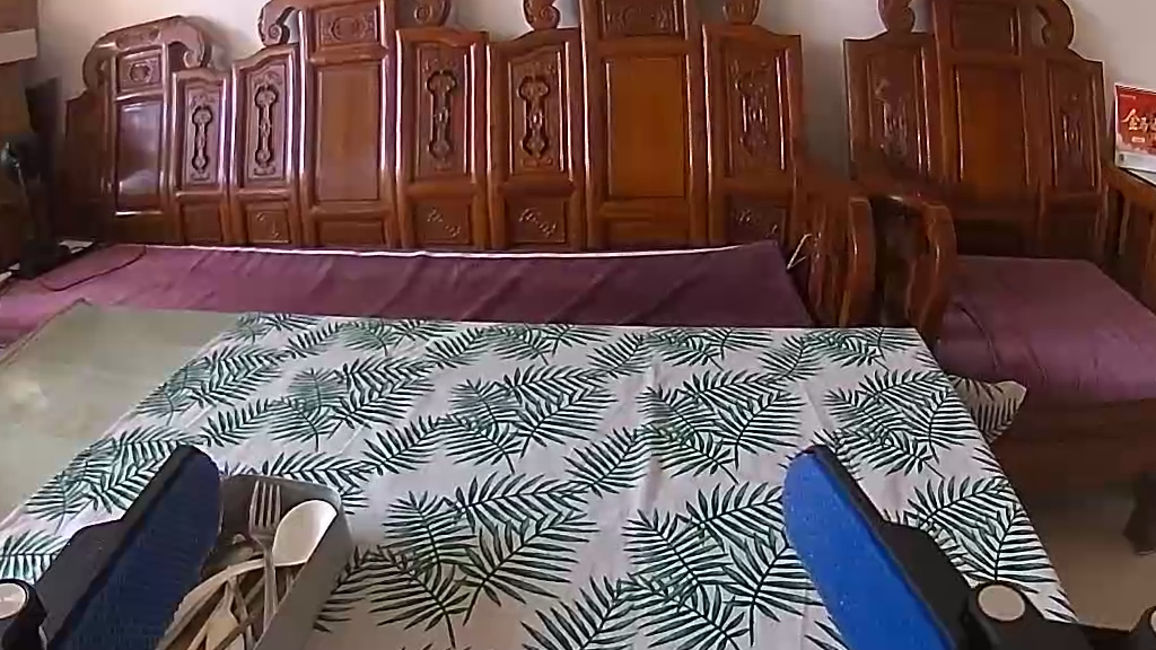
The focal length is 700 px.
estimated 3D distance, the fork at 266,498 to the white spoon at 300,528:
5 centimeters
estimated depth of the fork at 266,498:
54 centimeters
